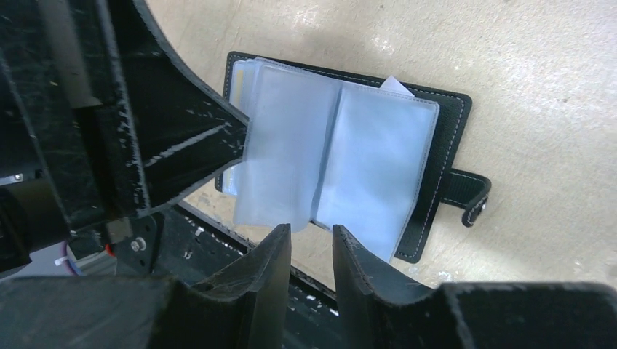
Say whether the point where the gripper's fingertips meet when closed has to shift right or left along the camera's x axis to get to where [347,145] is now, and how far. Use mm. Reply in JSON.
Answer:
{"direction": "right", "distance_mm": 22}

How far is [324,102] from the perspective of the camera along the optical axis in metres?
0.187

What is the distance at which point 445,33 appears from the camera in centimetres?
16.5

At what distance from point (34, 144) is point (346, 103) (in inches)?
5.63

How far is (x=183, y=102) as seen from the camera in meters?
0.131

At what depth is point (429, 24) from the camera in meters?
0.167

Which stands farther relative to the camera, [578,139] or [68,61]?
[578,139]

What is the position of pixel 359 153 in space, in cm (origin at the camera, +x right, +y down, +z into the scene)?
(2.7, -1.5, 18.9)

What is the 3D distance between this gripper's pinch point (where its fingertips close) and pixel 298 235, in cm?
8.8

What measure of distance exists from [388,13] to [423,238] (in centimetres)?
13.1

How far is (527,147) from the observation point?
163 mm

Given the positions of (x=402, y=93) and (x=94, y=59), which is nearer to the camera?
(x=94, y=59)

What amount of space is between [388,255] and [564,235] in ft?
0.304

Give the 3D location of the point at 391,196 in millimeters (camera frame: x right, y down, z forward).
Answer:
(44, 10, 182)

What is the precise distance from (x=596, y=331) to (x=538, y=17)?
17.0cm

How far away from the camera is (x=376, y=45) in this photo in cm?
18.1

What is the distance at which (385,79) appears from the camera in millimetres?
179

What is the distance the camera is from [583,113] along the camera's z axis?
5.91 inches

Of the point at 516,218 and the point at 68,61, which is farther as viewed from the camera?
the point at 516,218

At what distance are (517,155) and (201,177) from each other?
16.2cm

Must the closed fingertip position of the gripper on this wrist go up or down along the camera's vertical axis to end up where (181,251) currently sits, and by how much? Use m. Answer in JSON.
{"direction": "down", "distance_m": 0.040}

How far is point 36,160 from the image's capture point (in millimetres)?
97

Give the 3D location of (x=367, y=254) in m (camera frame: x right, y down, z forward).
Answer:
(0.017, 0.024, 0.102)

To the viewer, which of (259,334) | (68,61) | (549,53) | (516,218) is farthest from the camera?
(516,218)

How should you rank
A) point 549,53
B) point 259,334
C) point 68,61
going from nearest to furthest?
1. point 259,334
2. point 68,61
3. point 549,53

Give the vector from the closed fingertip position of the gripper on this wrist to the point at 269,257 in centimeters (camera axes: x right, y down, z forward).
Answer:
(-1.2, -0.2, -5.0)

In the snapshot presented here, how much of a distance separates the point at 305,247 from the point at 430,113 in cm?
12.9
